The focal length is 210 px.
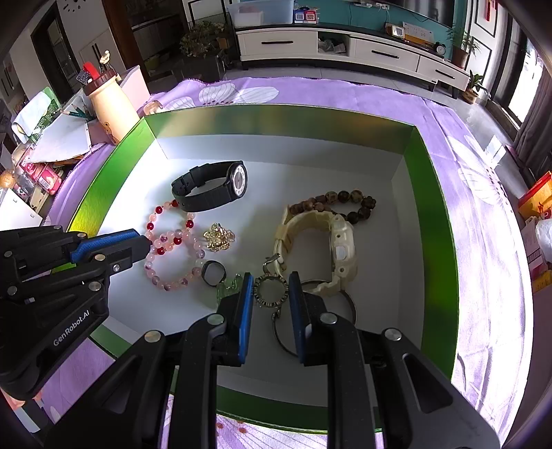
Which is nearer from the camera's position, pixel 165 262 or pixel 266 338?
pixel 266 338

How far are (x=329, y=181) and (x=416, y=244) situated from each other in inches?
4.15

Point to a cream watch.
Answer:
(328, 242)

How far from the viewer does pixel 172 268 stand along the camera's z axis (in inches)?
6.81

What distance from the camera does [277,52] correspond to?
1.251m

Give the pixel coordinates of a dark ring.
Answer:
(213,273)

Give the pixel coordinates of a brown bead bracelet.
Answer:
(340, 197)

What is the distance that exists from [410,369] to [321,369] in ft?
0.306

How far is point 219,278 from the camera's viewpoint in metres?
0.166

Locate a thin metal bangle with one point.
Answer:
(348,299)

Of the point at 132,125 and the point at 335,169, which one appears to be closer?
the point at 335,169

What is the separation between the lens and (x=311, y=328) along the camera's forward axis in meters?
0.073

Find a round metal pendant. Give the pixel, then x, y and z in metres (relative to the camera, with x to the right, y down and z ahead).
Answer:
(271,290), at (-0.001, 0.050, 0.157)

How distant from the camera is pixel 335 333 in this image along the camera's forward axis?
0.066m

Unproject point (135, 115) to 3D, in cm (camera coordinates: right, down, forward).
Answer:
(-25.2, -20.1, 29.1)

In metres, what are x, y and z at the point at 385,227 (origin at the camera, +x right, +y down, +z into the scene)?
(0.103, 0.002, 0.174)

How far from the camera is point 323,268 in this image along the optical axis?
0.161m

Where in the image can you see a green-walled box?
[433,193]

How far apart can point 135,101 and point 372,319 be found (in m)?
0.558

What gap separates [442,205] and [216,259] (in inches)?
6.88

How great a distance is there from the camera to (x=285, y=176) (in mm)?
211

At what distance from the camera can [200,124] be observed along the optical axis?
190 mm

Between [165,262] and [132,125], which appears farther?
[132,125]
